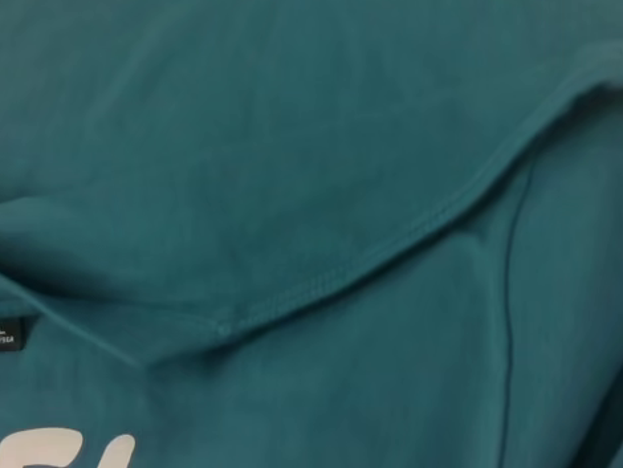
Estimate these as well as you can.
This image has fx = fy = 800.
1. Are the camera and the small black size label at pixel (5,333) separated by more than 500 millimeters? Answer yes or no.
No
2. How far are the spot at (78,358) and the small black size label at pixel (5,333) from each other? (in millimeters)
About 36 millimeters, straight-line.
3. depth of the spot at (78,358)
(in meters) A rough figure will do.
Approximately 0.29 meters.
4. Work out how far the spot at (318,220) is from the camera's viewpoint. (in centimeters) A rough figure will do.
Depth: 28 centimeters.
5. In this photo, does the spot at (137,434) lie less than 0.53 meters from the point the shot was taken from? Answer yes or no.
Yes
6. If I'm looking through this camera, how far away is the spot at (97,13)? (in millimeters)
Approximately 401 millimeters.
